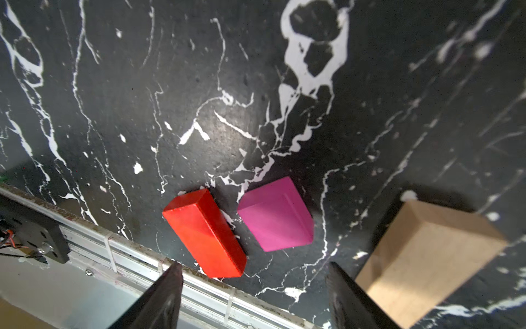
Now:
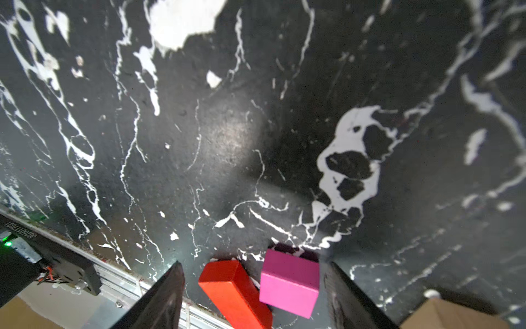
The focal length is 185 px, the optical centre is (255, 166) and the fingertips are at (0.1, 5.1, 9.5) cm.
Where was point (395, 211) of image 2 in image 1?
[366, 82]
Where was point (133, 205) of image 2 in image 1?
[91, 131]
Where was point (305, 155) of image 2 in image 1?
[267, 15]
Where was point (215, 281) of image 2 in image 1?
[180, 206]
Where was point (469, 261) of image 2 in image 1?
[445, 142]
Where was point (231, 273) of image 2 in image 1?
[197, 197]
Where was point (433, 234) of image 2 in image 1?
[408, 108]
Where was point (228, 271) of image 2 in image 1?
[195, 196]
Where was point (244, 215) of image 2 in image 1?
[208, 121]
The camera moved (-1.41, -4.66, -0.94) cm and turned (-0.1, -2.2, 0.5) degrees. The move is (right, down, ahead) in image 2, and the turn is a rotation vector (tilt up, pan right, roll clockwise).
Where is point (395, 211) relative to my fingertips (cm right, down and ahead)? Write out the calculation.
Match in image 1: (366, 82)
Lens distortion: small
Corrected for the turn = (366, 82) rotated by (0.1, 2.2, -0.5) degrees = (375, 79)
Parallax in y = 79 - 211 = -132 px
Pixels from centre = 79 - 166 = -87 px
Depth = (focal length * move down - pixels from centre * move ahead) / parallax = (185 * (-4.66) - (-87) * (-0.94)) / (-132) = (-862.1 - 81.78) / (-132) = -943.88 / (-132) = 7.2 cm
Right of the camera = (x - centre x) * depth / focal length = (395 - 255) * 7.2 / 185 = 5.4 cm
Down from the camera = (y - centre y) * depth / focal length = (211 - 166) * 7.2 / 185 = 1.8 cm
Offset = (right, down, depth) - fingertips = (5.4, 1.8, 7.2) - (0.1, 5.1, 9.5) = (5.3, -3.3, -2.3) cm
Would closing now pinch that exact spot? no
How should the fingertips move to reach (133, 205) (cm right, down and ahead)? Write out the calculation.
Match in image 1: (91, 131)
Lens distortion: small
Corrected for the turn = (91, 131) rotated by (0.1, 2.2, -0.5) degrees = (103, 133)
Parallax in y = 133 - 205 = -72 px
Pixels from centre = 133 - 166 = -33 px
Depth = (focal length * move down - pixels from centre * move ahead) / parallax = (185 * (-4.66) - (-33) * (-0.94)) / (-72) = (-862.1 - 31.02) / (-72) = -893.12 / (-72) = 12.4 cm
Right of the camera: about -8.2 cm
Down from the camera: about 2.4 cm
Offset = (right, down, depth) - fingertips = (-8.2, 2.4, 12.4) - (0.1, 5.1, 9.5) = (-8.3, -2.7, 2.9) cm
Would closing now pinch that exact spot? no
